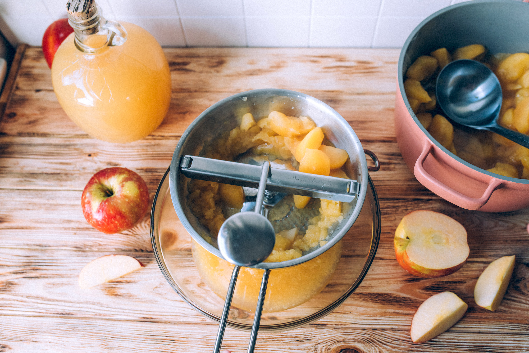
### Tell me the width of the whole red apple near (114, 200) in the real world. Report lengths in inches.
About 3.0 inches

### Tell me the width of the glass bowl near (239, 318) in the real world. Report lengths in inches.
About 8.5 inches

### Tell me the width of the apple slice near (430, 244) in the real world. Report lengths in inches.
About 3.1 inches

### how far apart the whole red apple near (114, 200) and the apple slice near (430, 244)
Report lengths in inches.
About 13.4 inches

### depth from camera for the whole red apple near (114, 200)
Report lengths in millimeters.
About 424 millimeters

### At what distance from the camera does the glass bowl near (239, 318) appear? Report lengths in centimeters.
About 37.9 centimeters

